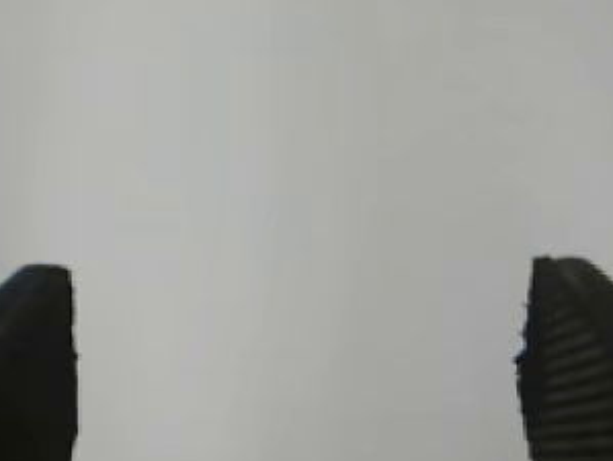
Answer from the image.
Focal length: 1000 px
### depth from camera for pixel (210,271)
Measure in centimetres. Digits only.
35.2

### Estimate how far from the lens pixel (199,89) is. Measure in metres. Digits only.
0.378

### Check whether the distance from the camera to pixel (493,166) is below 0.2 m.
nope

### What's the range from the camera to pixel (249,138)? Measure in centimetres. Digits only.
37.1

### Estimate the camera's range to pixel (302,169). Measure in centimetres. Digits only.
36.7

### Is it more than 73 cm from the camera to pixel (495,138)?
nope

